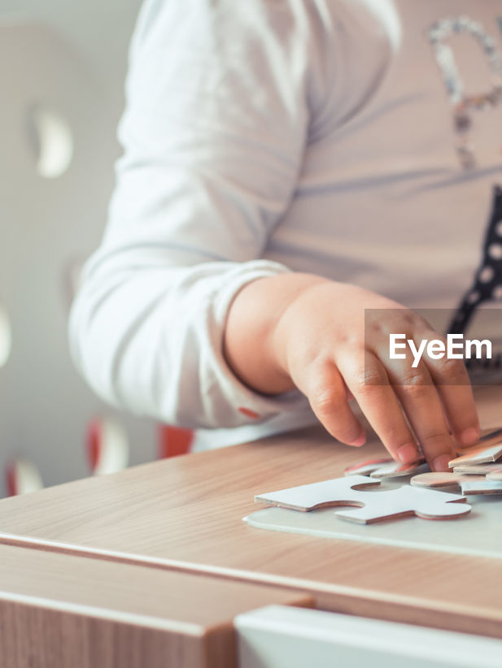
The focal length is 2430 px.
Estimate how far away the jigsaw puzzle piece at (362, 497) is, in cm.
93.1
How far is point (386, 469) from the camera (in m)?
0.969
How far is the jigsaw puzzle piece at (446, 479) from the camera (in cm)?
94.3
